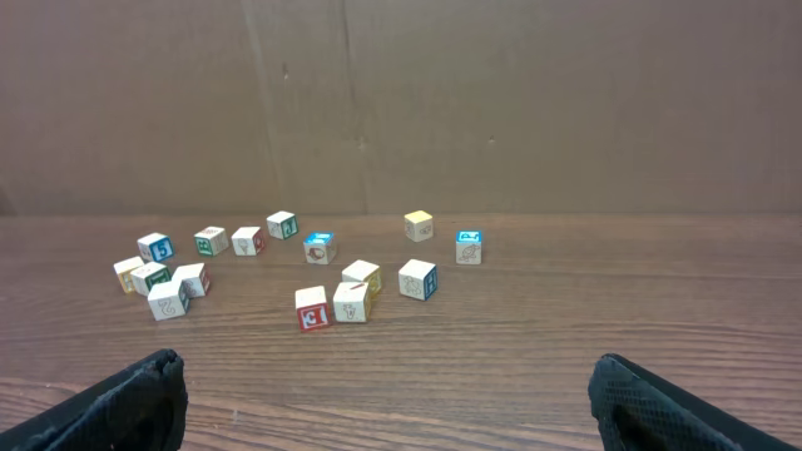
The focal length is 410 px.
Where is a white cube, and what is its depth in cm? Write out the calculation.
Position in the image: (168, 301)
Endpoints: (164, 283), (172, 318)
Size in the image = √((172 − 164)² + (318 − 283)²) = 36 px
Physical size ≈ 3.8 cm
Depth = focal length × physical size / size in the image = 410 × 3.8 / 36 = 43.3 cm
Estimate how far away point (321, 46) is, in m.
0.55
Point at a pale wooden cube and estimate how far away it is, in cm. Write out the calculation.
Position in the image: (419, 271)
Endpoints: (399, 279), (436, 279)
Size in the image = 436 − 399 = 37 px
Physical size ≈ 4.0 cm
Depth = focal length × physical size / size in the image = 410 × 4.0 / 37 = 44.3 cm
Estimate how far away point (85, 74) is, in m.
0.63
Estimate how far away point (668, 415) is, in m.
0.07
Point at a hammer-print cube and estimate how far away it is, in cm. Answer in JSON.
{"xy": [157, 251], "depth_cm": 54.4}
